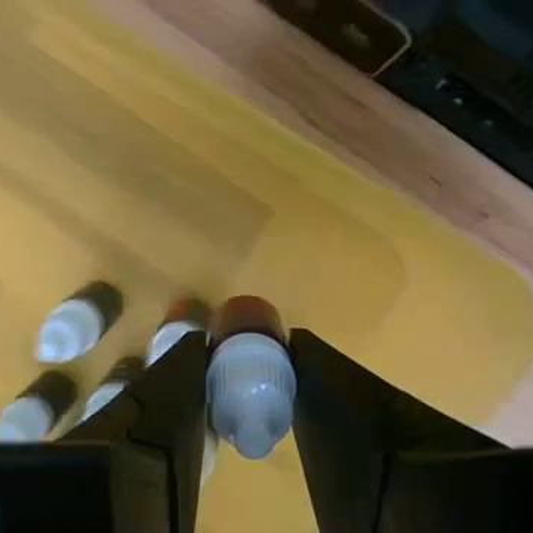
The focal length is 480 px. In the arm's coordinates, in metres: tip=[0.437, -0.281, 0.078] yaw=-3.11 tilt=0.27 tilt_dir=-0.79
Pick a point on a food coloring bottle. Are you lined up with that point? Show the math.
Food coloring bottle: pixel (247, 376)
Spot straight below the gripper: (252, 354)
Error right in the picture ≈ 0.002 m
Error up in the picture ≈ 0.005 m, after correcting for the viewing angle (in raw pixels, the point is below the landing spot)
Picture right, in the arm's axes = (cos(yaw), sin(yaw)) = (cos(-3.11), sin(-3.11)) = (-1.000, -0.032)
Picture up, in the arm's axes = (-sin(yaw), cos(yaw)) = (0.032, -1.000)
Move = error right · picture right + error up · picture up = 0.002 · (-1.000, -0.032) + 0.005 · (0.032, -1.000) = (-0.002, -0.005) m
Goal = tip + move = (0.437, -0.281) + (-0.002, -0.005) = (0.435, -0.286) m
Length of the move = √((-0.002)² + (-0.005)²) = 0.005 m
Lined up (within 0.02 m)? 0.005 < 0.02, so yes
